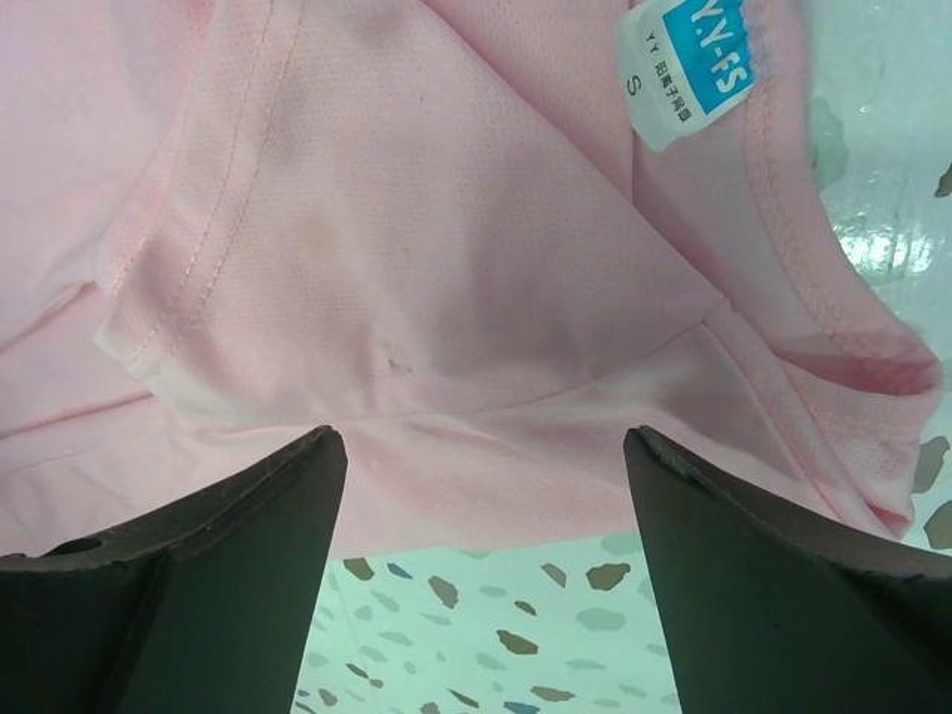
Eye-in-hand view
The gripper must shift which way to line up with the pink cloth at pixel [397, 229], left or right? Left.
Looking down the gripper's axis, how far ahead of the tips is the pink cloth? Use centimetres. Around 4.3 centimeters.
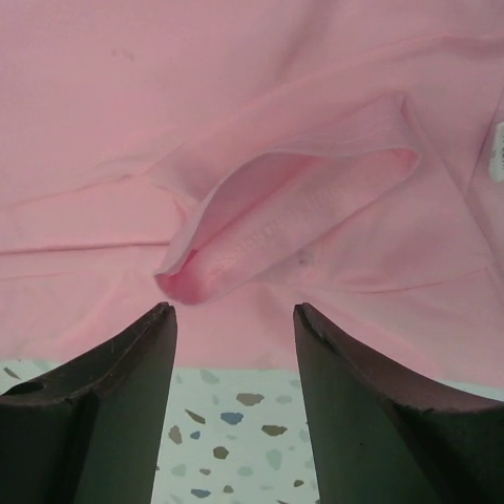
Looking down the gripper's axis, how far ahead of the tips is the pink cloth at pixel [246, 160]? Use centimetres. Around 10.2 centimeters.
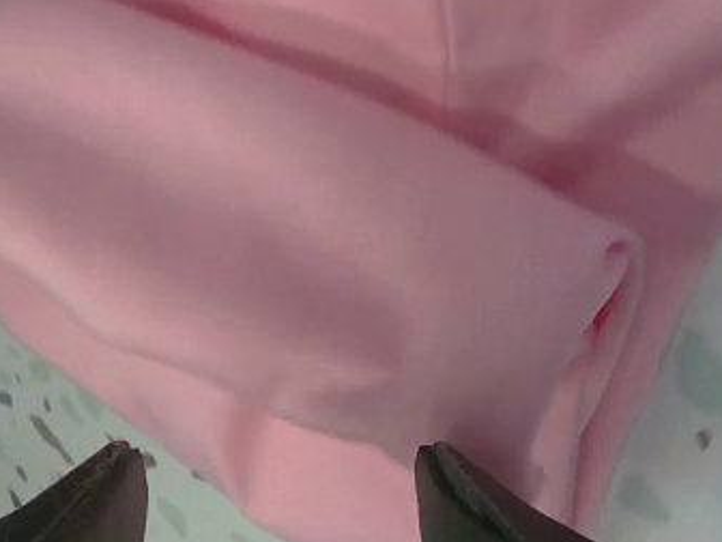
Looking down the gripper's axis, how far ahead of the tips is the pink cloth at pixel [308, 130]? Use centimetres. Around 6.7 centimeters.
